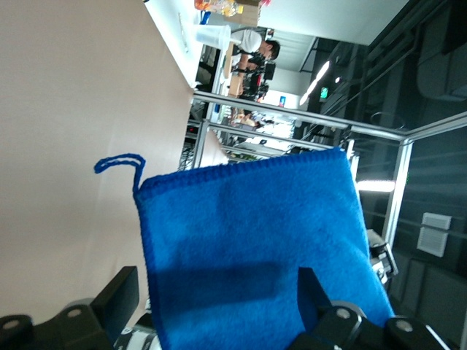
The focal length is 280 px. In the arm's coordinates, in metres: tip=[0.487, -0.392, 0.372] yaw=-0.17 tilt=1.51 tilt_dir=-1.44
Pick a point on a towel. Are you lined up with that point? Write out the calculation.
Towel: pixel (248, 233)
Going straight down, the gripper lands at: (218, 284)
Error right in the picture ≈ 0.032 m
Error up in the picture ≈ 0.002 m
Picture right, in the arm's axes = (cos(yaw), sin(yaw)) = (cos(-0.17), sin(-0.17)) = (0.986, -0.169)
Picture up, in the arm's axes = (-sin(yaw), cos(yaw)) = (0.169, 0.986)
Move = error right · picture right + error up · picture up = 0.032 · (0.986, -0.169) + 0.002 · (0.169, 0.986) = (0.032, -0.003) m
New position = tip + move = (0.487, -0.392) + (0.032, -0.003) = (0.519, -0.395) m
Distance to move = √(0.032² + (-0.003)²) = 0.032 m
Lined up (within 0.02 m)? 0.032 ≥ 0.02, so no
